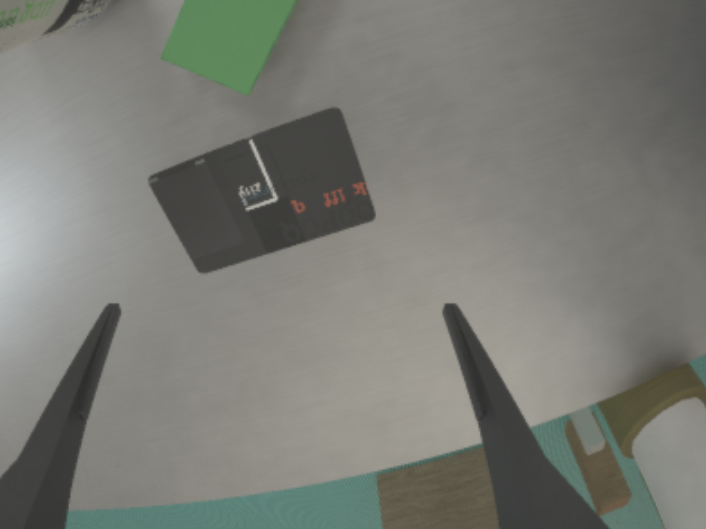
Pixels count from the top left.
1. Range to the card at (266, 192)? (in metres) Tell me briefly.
The camera sees the card at (266, 192) at a depth of 0.195 m.
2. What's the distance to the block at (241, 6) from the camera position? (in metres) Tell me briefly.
The camera sees the block at (241, 6) at a depth of 0.128 m.
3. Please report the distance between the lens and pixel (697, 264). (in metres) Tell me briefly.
The camera is separated from pixel (697, 264) by 0.251 m.
